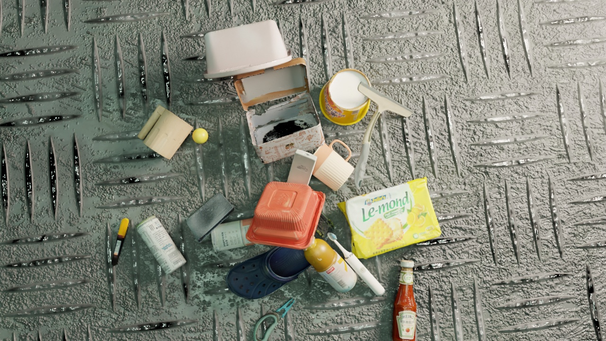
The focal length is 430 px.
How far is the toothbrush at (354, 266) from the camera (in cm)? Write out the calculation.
Edge pixels: (327, 233), (382, 294)
Real size parallel to the image plane ≈ 20.8 cm
Size in the image = √((382 - 327)² + (294 - 233)²) = 82 px
Depth = focal length · real size / size in the image = 430 · 20.8 / 82 = 109.1 cm
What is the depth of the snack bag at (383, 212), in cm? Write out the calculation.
Edge pixels: (350, 232), (433, 206)
Real size parallel to the image plane ≈ 22.4 cm
Size in the image = √((433 - 350)² + (232 - 206)²) = 87 px
Depth = focal length · real size / size in the image = 430 · 22.4 / 87 = 110.7 cm
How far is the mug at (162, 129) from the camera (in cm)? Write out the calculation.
Edge pixels: (177, 115), (152, 150)
Real size parallel to the image plane ≈ 10.9 cm
Size in the image = √((177 - 152)² + (150 - 115)²) = 43 px
Depth = focal length · real size / size in the image = 430 · 10.9 / 43 = 109.0 cm
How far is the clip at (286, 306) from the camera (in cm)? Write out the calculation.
Edge pixels: (276, 313), (295, 298)
Real size parallel to the image plane ≈ 6.0 cm
Size in the image = √((295 - 276)² + (313 - 298)²) = 24 px
Depth = focal length · real size / size in the image = 430 · 6.0 / 24 = 107.5 cm
